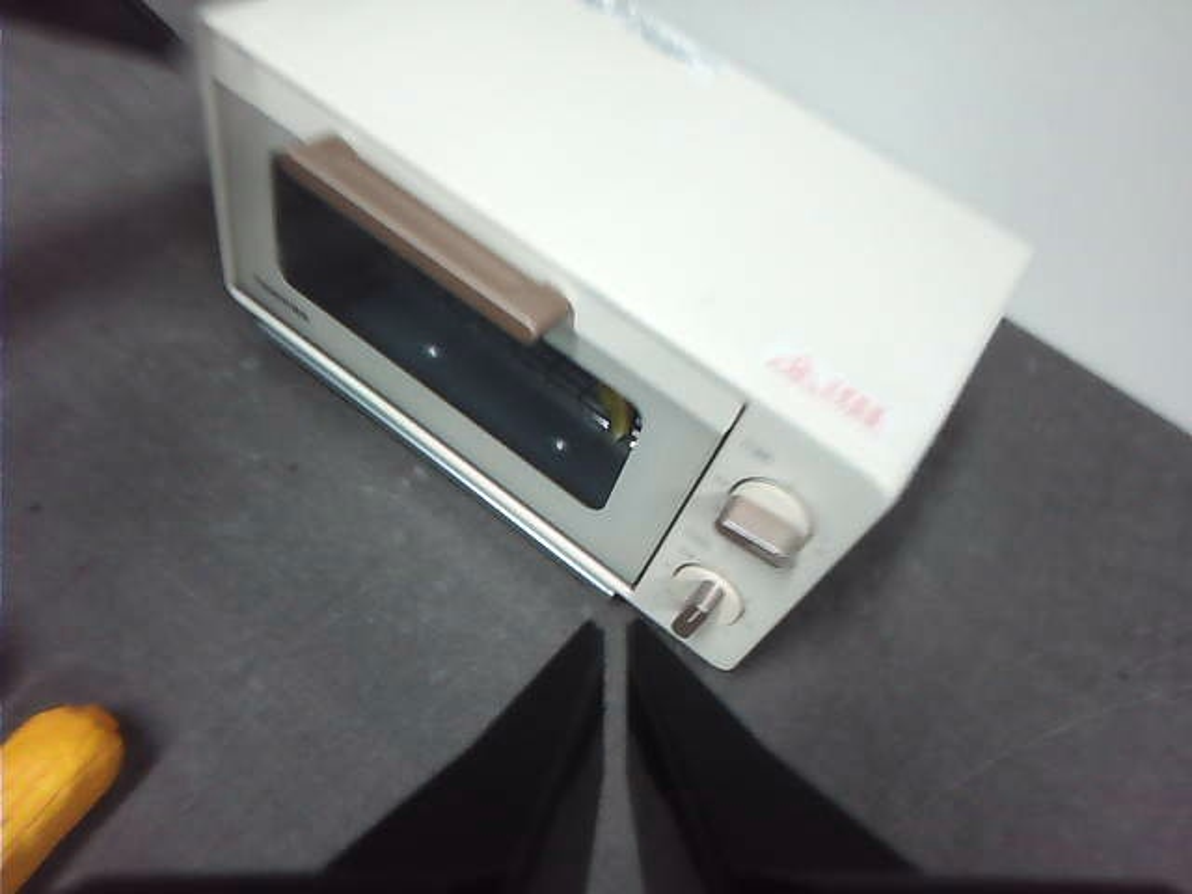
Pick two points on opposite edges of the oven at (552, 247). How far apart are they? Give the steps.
Real size ≈ 26.5 cm
Endpoints: (418, 449), (688, 43)
Size in pixels = √((688 - 418)² + (449 - 43)²) = 488 px
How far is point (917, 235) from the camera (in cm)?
40.1
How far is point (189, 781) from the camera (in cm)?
36.6
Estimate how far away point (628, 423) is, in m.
0.37
